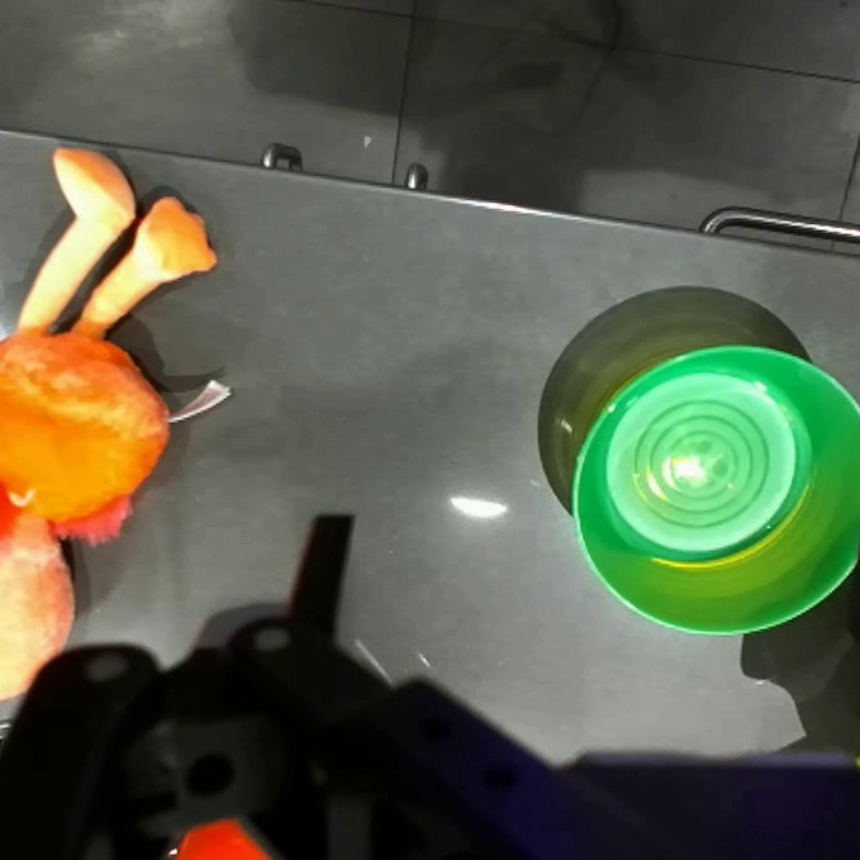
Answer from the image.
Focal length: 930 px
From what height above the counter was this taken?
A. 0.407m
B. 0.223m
A. 0.407m
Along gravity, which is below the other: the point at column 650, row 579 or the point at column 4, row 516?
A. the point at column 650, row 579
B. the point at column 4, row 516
A. the point at column 650, row 579
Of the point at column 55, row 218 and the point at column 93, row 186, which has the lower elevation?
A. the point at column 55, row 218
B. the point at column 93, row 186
A. the point at column 55, row 218
